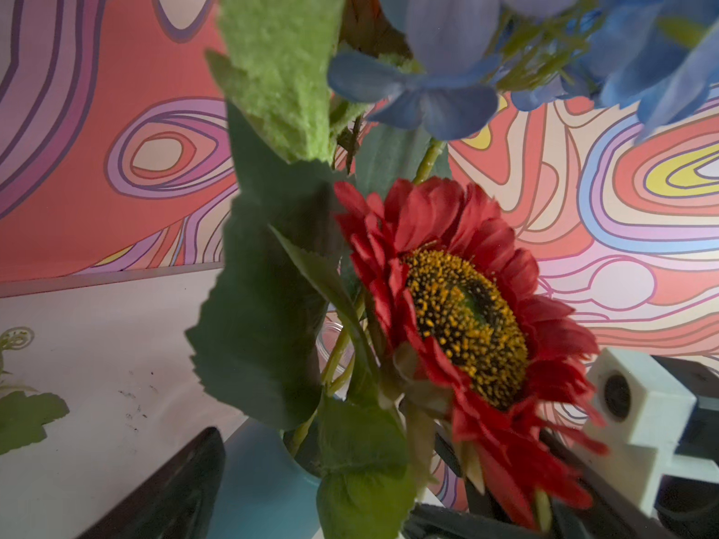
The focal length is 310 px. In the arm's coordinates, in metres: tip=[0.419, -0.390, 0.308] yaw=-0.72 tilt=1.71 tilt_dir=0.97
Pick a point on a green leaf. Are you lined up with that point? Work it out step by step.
Green leaf: pixel (13, 421)
Where the gripper would land if lowered vertically: below the image
Gap right in the image ~ -0.125 m
Gap up in the image ~ 0.075 m
Image right, in the arm's axes = (cos(yaw), sin(yaw)) = (cos(-0.72), sin(-0.72)) = (0.752, -0.659)
Image up, in the arm's axes = (-sin(yaw), cos(yaw)) = (0.659, 0.752)
Move = gap right * image right + gap up * image up = -0.125 * (0.752, -0.659) + 0.075 * (0.659, 0.752) = (-0.045, 0.139) m
New position = tip + move = (0.419, -0.390) + (-0.045, 0.139) = (0.374, -0.251) m
Length of the move = sqrt((-0.045)**2 + 0.139**2) = 0.146 m
Lined up (within 0.02 m)? 0.146 >= 0.02, so no
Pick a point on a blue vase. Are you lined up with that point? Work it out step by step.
Blue vase: pixel (264, 517)
Where the gripper would land if lowered vertically: below the image
Gap right in the image ~ 0.016 m
Gap up in the image ~ 0.051 m
Image right, in the arm's axes = (cos(yaw), sin(yaw)) = (cos(-0.72), sin(-0.72)) = (0.752, -0.659)
Image up, in the arm's axes = (-sin(yaw), cos(yaw)) = (0.659, 0.752)
Move = gap right * image right + gap up * image up = 0.016 * (0.752, -0.659) + 0.051 * (0.659, 0.752) = (0.046, 0.028) m
New position = tip + move = (0.419, -0.390) + (0.046, 0.028) = (0.465, -0.362) m
Length of the move = sqrt(0.046**2 + 0.028**2) = 0.054 m
Lined up (within 0.02 m)? 0.054 >= 0.02, so no
